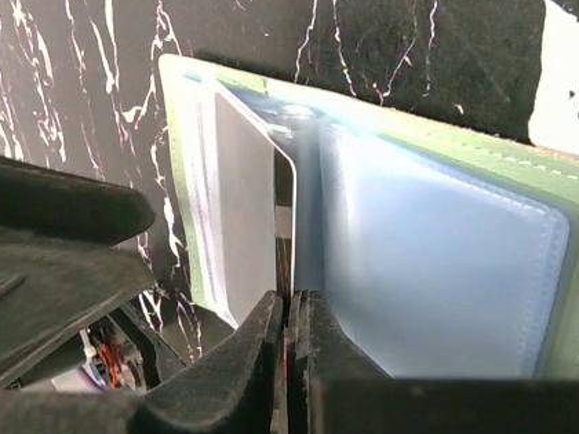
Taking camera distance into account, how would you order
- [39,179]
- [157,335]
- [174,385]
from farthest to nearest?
[157,335] → [39,179] → [174,385]

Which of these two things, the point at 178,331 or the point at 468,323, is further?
the point at 178,331

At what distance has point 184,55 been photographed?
19.4 centimetres

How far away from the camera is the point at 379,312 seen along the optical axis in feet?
0.448

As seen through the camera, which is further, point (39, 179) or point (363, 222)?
point (39, 179)

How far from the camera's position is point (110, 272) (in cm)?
15.9

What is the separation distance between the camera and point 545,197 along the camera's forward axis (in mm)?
95

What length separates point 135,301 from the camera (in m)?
0.322

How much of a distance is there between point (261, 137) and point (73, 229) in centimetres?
8.4

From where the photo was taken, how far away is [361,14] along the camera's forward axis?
12.6 cm

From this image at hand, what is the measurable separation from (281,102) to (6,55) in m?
0.304

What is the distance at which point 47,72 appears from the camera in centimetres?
32.0

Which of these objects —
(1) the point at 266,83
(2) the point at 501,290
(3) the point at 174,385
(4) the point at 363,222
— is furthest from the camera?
(1) the point at 266,83

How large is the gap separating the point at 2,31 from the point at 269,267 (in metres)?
0.305

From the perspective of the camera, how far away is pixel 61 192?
0.620 feet

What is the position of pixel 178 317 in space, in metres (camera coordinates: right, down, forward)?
(-0.056, 0.051, 0.277)

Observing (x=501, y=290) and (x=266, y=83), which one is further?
(x=266, y=83)

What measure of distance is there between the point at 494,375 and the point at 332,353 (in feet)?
0.133

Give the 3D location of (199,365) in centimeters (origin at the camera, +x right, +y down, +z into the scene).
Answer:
(-1.5, 2.5, 9.0)

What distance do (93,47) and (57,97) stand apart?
7.8 cm

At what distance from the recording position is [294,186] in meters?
0.142

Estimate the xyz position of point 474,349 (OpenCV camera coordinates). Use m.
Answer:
(0.040, 0.028, 0.113)

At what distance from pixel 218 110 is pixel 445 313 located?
97mm
